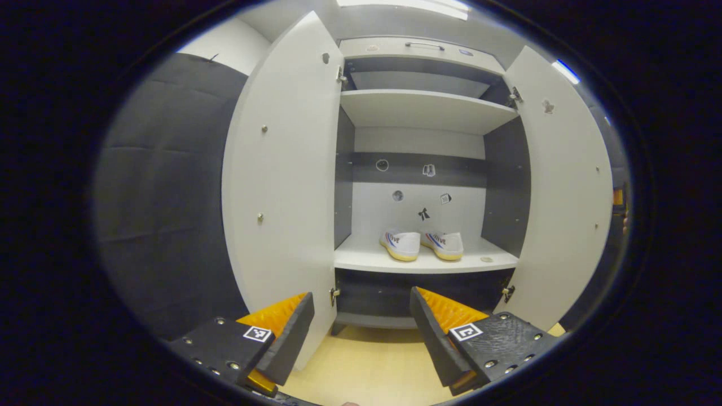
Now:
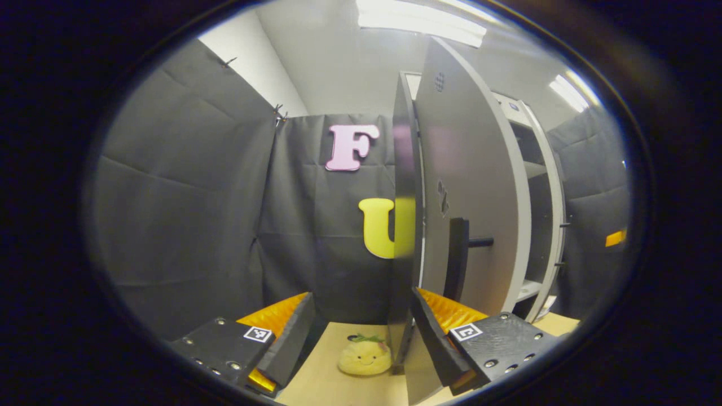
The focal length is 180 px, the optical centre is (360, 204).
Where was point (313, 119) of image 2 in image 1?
hidden
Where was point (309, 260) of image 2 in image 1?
hidden
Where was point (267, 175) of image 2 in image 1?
hidden
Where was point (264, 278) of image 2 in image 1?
hidden
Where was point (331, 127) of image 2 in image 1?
hidden
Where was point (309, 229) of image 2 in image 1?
hidden
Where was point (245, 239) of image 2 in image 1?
hidden
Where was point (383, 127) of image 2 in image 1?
hidden
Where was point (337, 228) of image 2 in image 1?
hidden
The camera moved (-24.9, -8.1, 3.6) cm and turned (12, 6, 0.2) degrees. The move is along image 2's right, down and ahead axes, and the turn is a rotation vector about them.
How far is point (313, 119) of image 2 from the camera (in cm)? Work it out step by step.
In image 1: hidden, so can't triangulate
Depth ≈ 105.0 cm
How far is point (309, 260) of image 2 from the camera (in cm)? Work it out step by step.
In image 1: hidden, so can't triangulate
Depth ≈ 86.8 cm
